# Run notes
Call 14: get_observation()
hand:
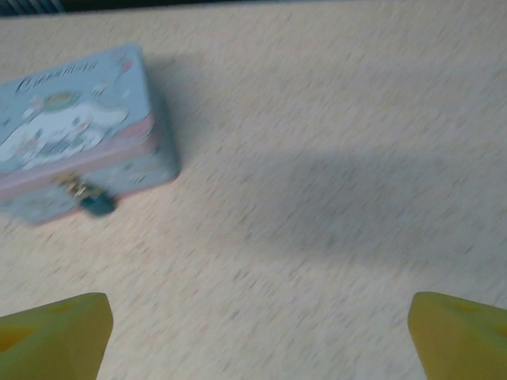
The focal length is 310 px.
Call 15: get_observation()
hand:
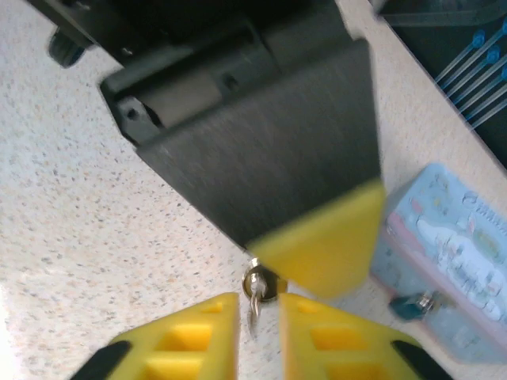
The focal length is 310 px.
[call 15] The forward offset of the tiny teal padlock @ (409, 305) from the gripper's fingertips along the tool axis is sixteen centimetres.
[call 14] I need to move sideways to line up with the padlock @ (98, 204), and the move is fifteen centimetres to the left.
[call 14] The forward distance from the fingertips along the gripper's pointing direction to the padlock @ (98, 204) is nineteen centimetres.
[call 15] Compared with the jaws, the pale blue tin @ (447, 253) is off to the right.
